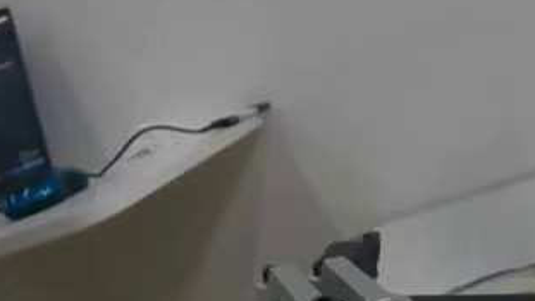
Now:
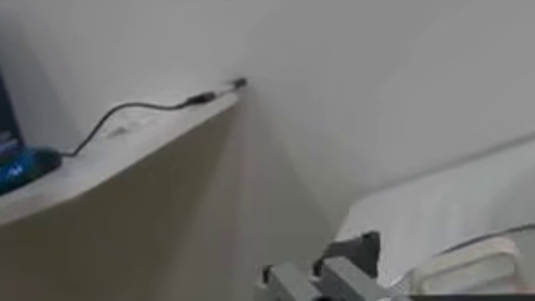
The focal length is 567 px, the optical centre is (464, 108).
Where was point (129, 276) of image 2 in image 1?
[147, 296]
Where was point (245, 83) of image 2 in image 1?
[268, 107]
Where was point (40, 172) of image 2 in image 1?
[67, 193]
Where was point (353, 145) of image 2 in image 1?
[373, 171]
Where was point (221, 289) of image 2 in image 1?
out of view
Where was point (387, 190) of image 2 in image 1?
[406, 217]
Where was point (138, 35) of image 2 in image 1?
[166, 58]
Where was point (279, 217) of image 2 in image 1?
[297, 242]
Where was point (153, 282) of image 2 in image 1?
out of view
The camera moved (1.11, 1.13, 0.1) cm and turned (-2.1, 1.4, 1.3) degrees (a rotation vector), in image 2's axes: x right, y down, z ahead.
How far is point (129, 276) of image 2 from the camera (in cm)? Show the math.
Match in image 1: (147, 296)
Lens distortion: small
Without the rotation = (147, 296) rotated by (2.1, -1.4, -1.3) degrees = (137, 283)
Parallax in x = 137 − 129 = 8 px, too small to triangulate
Estimated depth ≈ 87.8 cm
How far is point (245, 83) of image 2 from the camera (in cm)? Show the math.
Match in image 1: (268, 107)
Lens distortion: small
Without the rotation = (268, 107) rotated by (2.1, -1.4, -1.3) degrees = (252, 91)
Parallax in y = 91 − 83 = 8 px, too small to triangulate
Estimated depth ≈ 78.6 cm
